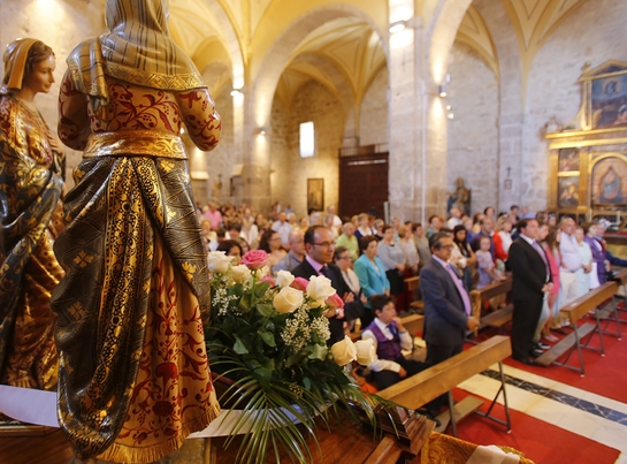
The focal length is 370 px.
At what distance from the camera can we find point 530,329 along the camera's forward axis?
5.10 m

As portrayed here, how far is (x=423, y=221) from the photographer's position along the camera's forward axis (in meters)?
8.42

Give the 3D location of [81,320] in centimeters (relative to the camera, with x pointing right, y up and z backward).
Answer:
(-73, -28, -115)

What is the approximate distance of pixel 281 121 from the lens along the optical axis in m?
20.9

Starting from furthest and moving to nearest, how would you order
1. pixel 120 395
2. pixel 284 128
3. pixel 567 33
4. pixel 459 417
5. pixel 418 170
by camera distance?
pixel 284 128, pixel 567 33, pixel 418 170, pixel 459 417, pixel 120 395

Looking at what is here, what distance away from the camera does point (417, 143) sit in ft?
27.1

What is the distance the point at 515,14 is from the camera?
11915 millimetres

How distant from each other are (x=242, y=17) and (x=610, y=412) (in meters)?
13.0

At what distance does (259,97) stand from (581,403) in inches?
452

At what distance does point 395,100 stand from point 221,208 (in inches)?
289

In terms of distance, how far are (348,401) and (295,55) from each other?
51.2 ft

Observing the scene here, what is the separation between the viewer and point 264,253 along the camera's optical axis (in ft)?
6.79

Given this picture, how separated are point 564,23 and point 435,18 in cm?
729

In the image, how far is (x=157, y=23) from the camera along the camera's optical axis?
1.29 meters

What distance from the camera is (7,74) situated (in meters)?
1.74

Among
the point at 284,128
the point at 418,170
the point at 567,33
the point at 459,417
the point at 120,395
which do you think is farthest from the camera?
the point at 284,128

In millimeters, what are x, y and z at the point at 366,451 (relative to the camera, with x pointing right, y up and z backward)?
(199, -837, -1466)

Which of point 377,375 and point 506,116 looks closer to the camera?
point 377,375

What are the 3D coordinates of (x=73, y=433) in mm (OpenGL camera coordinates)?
(-718, -598, -1103)

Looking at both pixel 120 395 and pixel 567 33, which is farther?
pixel 567 33

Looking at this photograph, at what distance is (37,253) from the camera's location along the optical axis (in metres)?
1.76

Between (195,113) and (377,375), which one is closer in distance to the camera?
(195,113)

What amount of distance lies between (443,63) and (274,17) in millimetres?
6184
